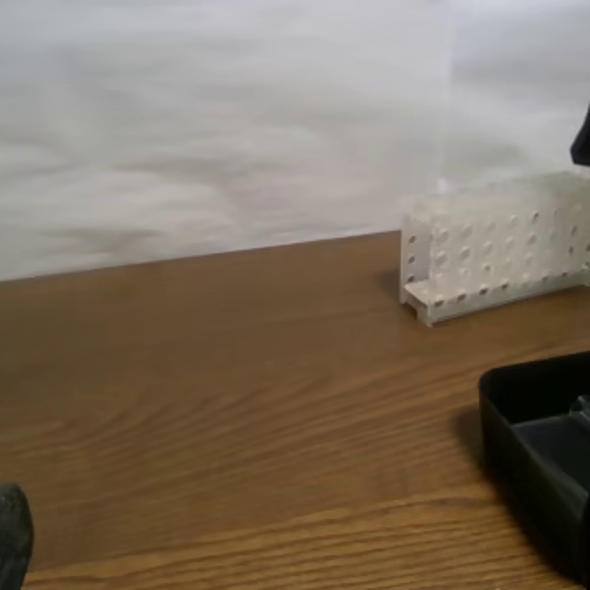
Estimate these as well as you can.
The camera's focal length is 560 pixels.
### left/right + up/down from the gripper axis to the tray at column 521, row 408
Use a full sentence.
To line the gripper up with the tray at column 521, row 408 in its own frame, it should move 5.0 in right and 5.5 in down.

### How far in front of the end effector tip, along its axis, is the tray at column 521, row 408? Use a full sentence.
The fingertips would come level with the tray after a forward move of 9.2 in.

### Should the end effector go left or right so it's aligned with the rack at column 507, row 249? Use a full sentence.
In this image, the rack sits on the gripper's right.

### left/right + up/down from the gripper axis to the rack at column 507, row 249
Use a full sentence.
The sideways and vertical offset from the gripper's axis to the rack at column 507, row 249 is 6.0 in right and 3.6 in down.

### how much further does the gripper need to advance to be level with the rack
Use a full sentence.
Projected onto the approach axis, the distance from the fingertips to the rack comes to 15.5 in.

